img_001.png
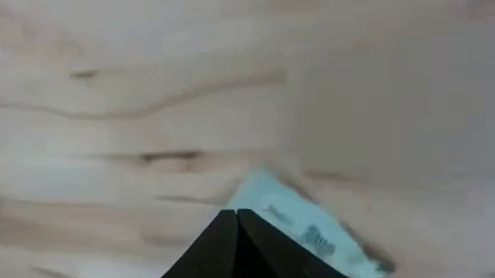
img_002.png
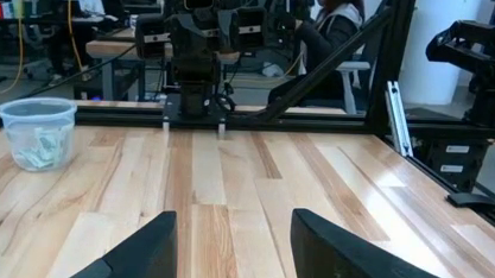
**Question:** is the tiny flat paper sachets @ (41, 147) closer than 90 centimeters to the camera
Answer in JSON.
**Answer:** {"estimate": true}

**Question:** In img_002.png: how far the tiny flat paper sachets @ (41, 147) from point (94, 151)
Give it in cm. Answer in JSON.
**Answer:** {"estimate_cm": 10.9}

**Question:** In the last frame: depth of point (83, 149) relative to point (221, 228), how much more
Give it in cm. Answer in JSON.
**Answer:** {"estimate_cm": 17.7}

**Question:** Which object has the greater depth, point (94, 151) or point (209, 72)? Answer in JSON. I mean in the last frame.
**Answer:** {"estimate": "point (209, 72)"}

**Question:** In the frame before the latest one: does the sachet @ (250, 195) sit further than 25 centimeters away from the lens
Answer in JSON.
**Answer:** {"estimate": false}

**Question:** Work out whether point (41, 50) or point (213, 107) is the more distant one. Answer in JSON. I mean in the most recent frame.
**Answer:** {"estimate": "point (41, 50)"}

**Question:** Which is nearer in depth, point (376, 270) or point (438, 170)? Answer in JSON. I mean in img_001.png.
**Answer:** {"estimate": "point (438, 170)"}

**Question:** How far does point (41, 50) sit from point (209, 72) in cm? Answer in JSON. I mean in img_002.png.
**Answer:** {"estimate_cm": 373.8}

